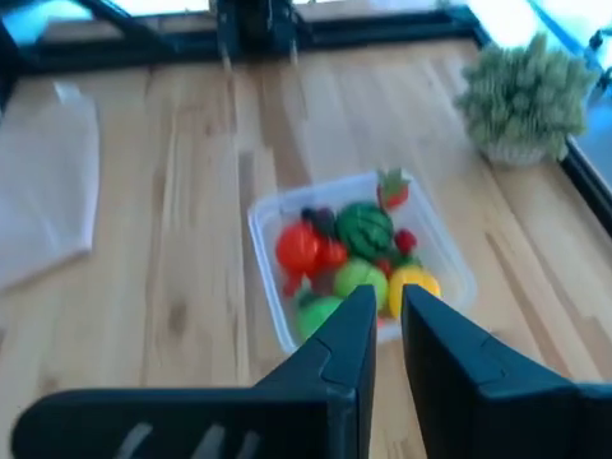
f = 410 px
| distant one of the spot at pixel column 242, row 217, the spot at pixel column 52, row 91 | the spot at pixel column 52, row 91 |
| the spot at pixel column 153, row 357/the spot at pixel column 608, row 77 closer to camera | the spot at pixel column 153, row 357 |
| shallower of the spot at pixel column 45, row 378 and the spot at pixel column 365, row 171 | the spot at pixel column 45, row 378 |
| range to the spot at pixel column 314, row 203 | 17.3 in |
